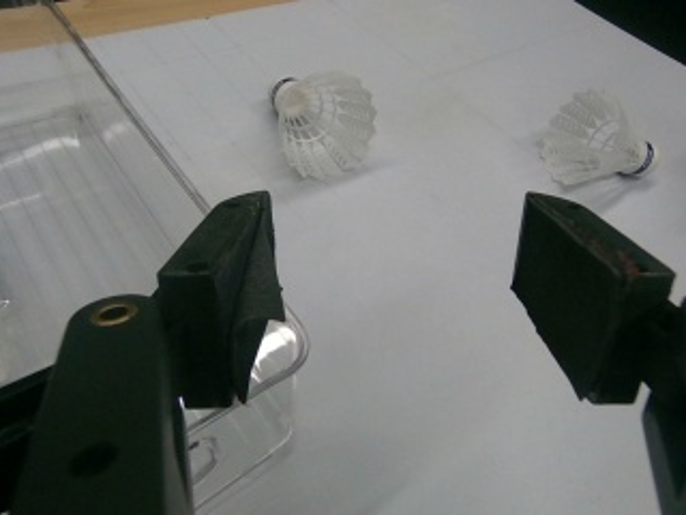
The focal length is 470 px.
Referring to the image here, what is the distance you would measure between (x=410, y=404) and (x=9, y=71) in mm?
327

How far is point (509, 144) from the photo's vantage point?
0.335 meters

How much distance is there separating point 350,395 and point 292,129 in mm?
178

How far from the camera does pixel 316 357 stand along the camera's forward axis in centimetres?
21.2

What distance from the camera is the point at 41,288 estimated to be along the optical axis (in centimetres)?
21.7

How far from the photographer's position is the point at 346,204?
275mm

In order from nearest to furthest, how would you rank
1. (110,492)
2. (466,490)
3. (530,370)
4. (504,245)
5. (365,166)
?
1. (110,492)
2. (466,490)
3. (530,370)
4. (504,245)
5. (365,166)

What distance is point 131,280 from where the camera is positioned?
0.739ft

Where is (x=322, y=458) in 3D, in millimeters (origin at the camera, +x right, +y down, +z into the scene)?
(-8, 80, 185)

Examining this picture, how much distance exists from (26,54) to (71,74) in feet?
0.138

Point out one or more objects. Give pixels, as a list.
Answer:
- clear plastic box (69, 183)

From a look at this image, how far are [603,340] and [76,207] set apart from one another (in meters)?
0.254

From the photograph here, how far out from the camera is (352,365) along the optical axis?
0.211m

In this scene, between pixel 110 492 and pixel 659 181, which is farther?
pixel 659 181

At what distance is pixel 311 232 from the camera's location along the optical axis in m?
0.258

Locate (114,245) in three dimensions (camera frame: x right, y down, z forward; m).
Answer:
(-0.113, -0.006, 0.237)

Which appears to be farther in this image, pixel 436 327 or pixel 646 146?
pixel 646 146

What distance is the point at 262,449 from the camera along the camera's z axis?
7.23 inches
